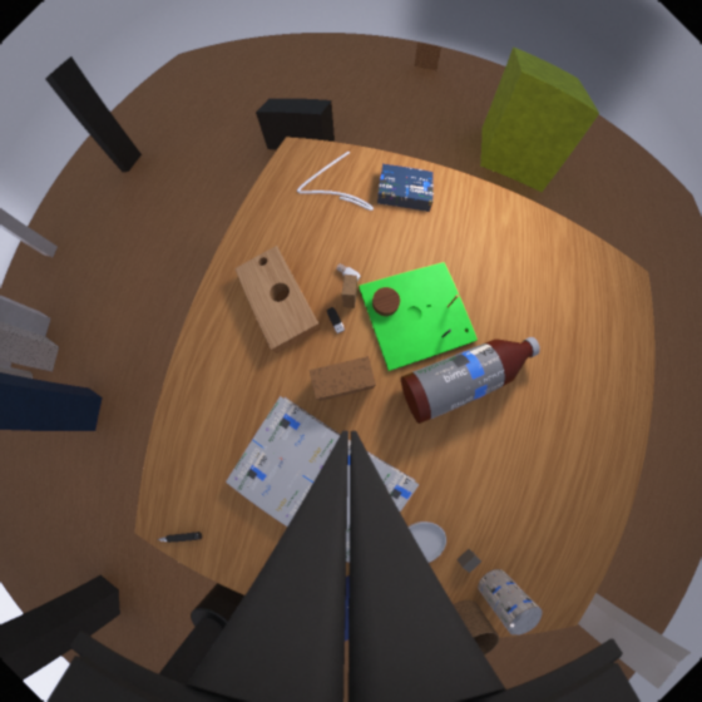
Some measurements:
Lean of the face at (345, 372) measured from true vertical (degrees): 90
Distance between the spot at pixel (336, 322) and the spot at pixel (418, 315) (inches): 5
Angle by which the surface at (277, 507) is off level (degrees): 0
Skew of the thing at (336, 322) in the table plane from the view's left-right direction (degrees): 65
